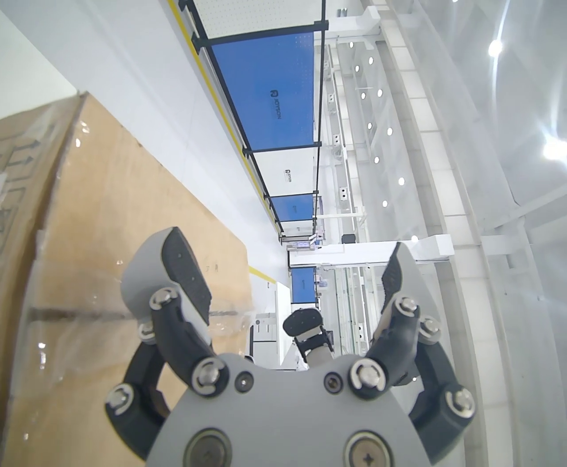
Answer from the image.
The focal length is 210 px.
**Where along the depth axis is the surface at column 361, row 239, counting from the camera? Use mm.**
The camera is 9331 millimeters from the surface at column 361, row 239.

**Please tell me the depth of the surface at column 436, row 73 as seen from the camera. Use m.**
8.149 meters, roughly.

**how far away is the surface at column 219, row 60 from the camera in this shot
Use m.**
1.978 meters, roughly.

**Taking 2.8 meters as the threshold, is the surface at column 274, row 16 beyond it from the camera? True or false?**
false

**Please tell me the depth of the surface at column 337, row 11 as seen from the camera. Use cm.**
It's roughly 827.1 centimeters from the lens.

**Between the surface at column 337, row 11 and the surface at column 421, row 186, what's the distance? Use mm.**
Estimated: 8179 millimeters.

